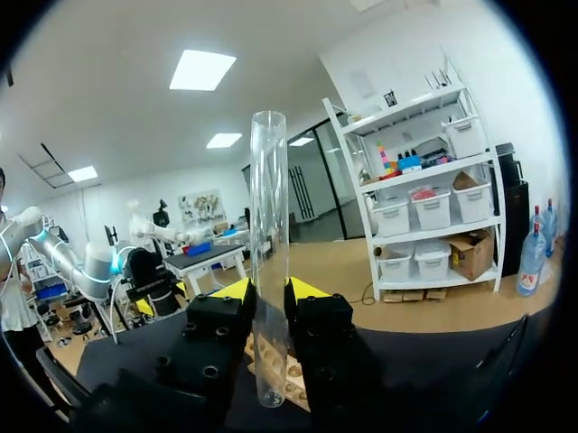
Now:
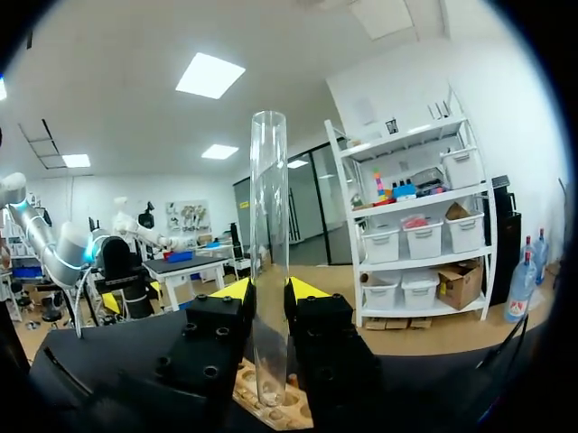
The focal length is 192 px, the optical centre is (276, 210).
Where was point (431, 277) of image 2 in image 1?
[443, 248]
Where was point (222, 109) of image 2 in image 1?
[219, 99]
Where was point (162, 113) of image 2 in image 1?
[160, 113]
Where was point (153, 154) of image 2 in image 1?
[158, 153]
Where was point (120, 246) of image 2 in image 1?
[144, 256]
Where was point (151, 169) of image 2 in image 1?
[158, 167]
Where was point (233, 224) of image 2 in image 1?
[247, 209]
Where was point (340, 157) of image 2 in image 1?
[342, 134]
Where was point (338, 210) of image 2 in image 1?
[347, 185]
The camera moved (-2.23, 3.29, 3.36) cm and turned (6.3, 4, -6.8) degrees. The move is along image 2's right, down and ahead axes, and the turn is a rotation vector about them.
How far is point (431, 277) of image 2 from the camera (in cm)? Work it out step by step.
In image 1: (443, 248)
Lens distortion: too large to triangulate
Estimated depth ≈ 99.2 cm
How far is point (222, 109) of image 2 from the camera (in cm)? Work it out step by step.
In image 1: (219, 99)
Lens distortion: too large to triangulate
Estimated depth ≈ 249.0 cm
